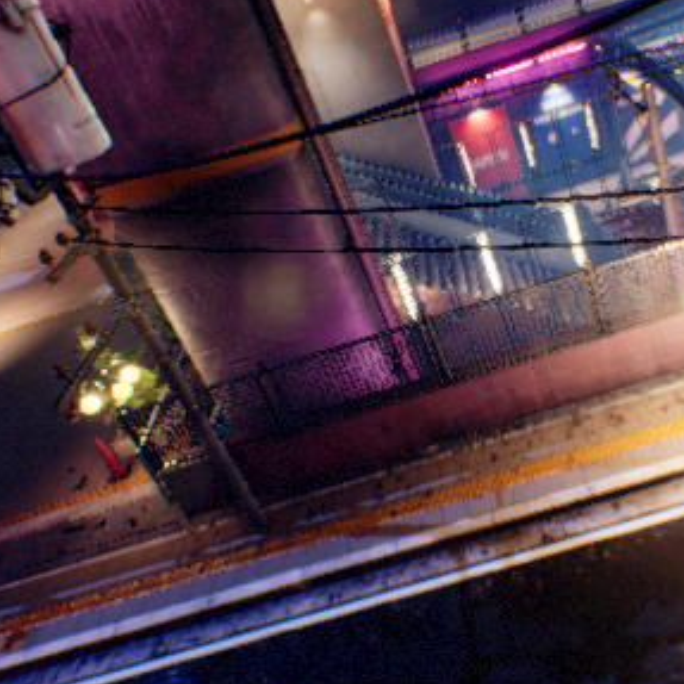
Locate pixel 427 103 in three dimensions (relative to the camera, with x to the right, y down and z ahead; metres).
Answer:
(3.85, -10.25, 31.89)

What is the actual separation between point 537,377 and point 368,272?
11.3 ft

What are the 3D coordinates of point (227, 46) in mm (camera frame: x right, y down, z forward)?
(-1493, -4145, 10823)

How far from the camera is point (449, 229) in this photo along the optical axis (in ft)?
84.2

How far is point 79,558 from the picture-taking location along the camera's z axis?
13512 millimetres

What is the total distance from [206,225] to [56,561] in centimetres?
603

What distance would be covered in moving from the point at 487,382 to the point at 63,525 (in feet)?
25.2

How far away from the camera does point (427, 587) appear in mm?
10212

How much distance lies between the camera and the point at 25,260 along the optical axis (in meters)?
30.1

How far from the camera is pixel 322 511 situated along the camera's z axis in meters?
12.0

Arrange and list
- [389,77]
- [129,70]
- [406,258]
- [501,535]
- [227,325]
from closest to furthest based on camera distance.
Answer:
1. [501,535]
2. [129,70]
3. [227,325]
4. [406,258]
5. [389,77]

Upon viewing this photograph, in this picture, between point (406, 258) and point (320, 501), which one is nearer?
point (320, 501)

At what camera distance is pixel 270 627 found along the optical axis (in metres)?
10.8

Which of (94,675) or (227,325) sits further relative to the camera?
(227,325)

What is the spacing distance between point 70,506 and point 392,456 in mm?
5910

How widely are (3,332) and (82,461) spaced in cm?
974

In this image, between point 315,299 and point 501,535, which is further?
point 315,299

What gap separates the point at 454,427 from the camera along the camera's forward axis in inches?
472

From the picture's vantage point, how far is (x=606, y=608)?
879 cm

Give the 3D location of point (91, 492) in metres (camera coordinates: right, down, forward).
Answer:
(-4.22, 2.59, 14.74)

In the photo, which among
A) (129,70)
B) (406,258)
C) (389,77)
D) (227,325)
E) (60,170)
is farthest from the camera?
(389,77)

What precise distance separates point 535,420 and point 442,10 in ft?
150

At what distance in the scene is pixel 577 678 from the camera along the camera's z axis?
8275 mm
